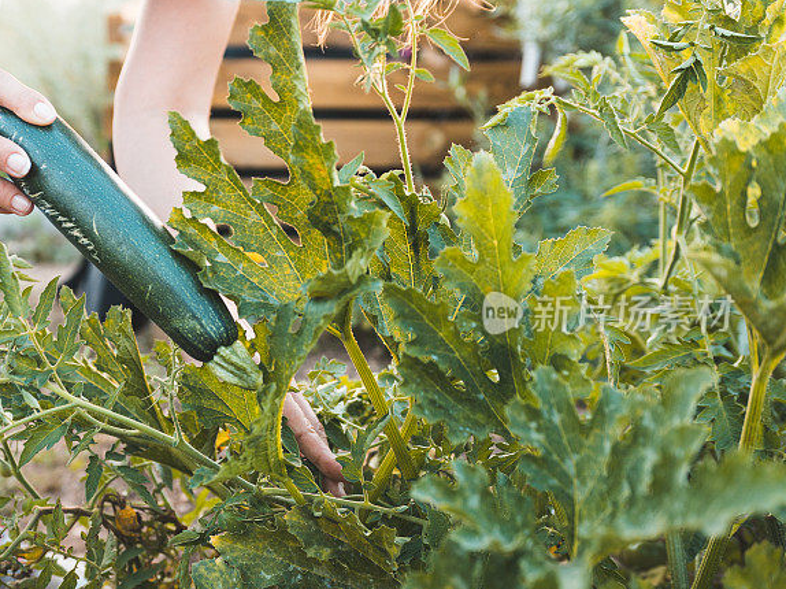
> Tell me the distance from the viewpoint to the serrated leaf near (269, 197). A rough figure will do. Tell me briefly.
The estimated depth of the serrated leaf near (269, 197) from the camera is 31 in.
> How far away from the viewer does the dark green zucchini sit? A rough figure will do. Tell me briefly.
The distance between the lens and the dark green zucchini is 34 in.
